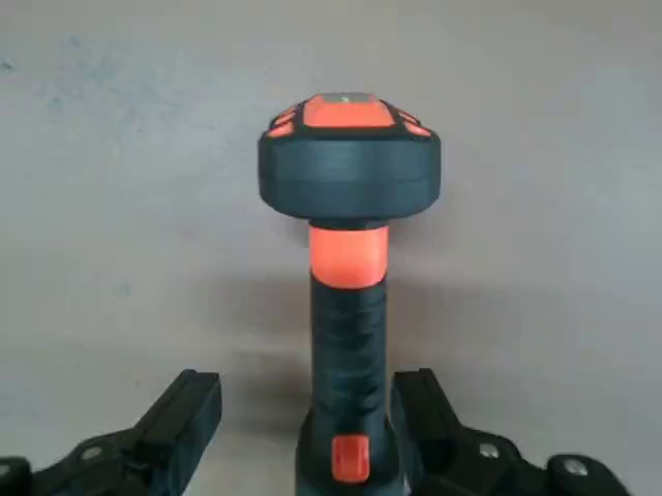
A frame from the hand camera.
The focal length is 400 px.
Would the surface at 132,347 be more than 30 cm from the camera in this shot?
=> Nope.
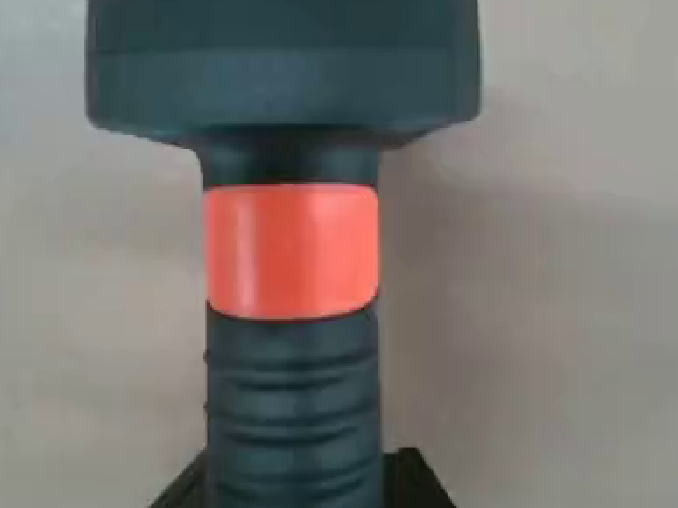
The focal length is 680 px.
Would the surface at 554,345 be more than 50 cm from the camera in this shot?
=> Nope.
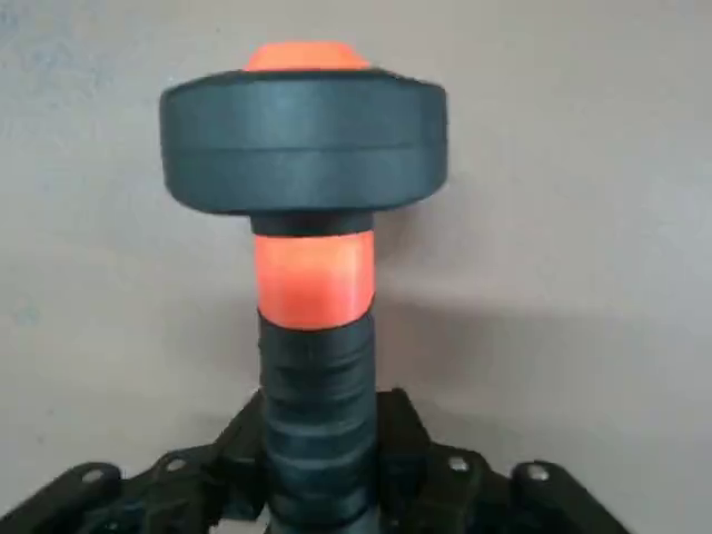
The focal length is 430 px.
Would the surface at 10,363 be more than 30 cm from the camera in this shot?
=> Nope.
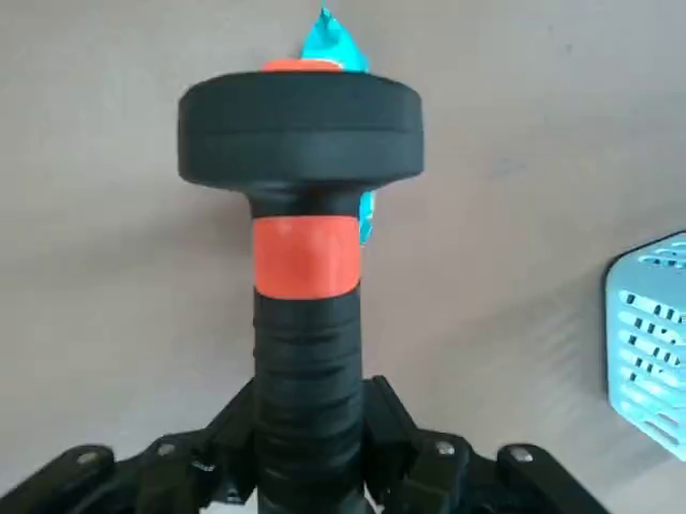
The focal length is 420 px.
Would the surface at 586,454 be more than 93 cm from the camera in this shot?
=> Nope.
